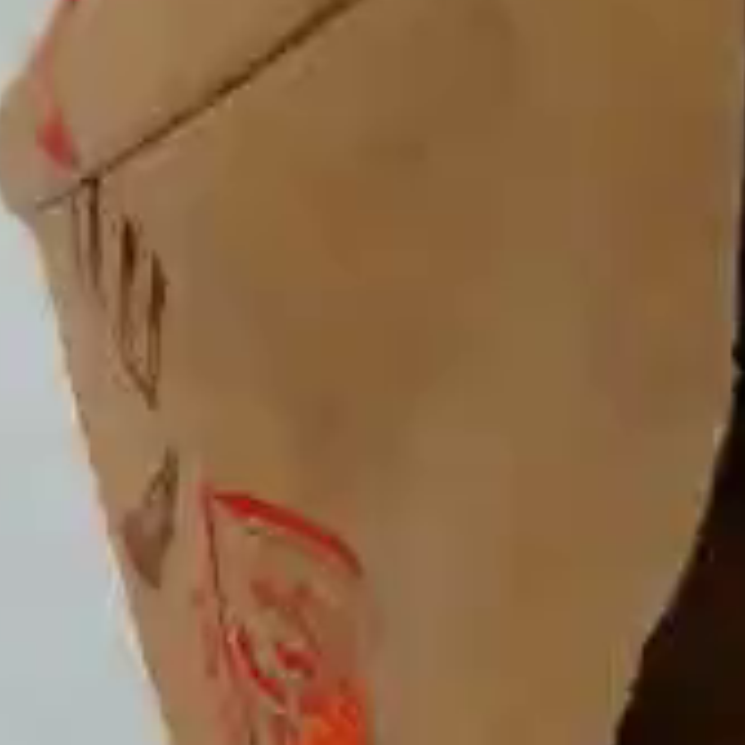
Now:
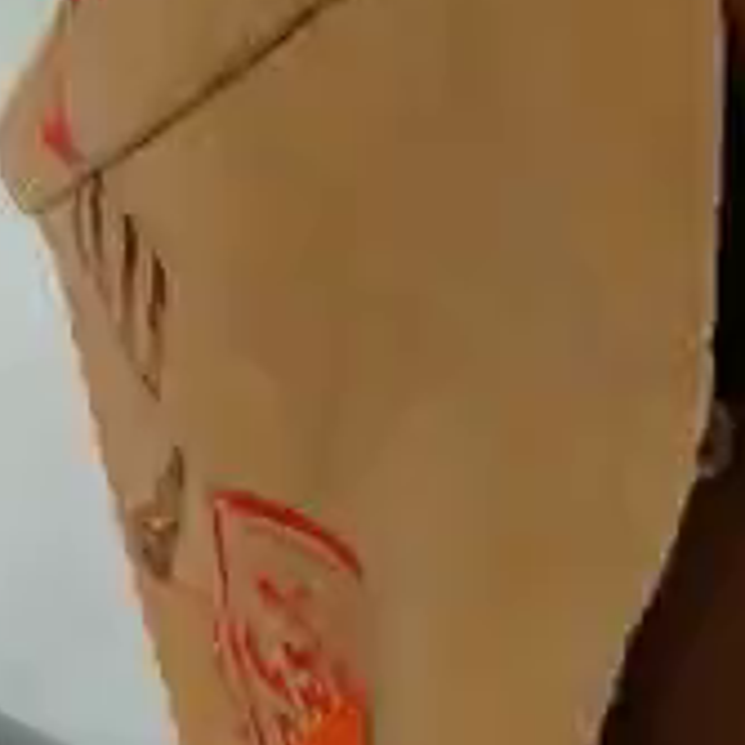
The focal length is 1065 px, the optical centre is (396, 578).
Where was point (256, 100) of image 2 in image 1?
moved
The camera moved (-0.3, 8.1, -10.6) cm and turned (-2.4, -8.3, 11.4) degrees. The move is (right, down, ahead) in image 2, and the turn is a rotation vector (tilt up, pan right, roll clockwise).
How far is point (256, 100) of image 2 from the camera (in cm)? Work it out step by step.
Same point in image 1: it moved, so can't triangulate
Depth ≈ 10.4 cm
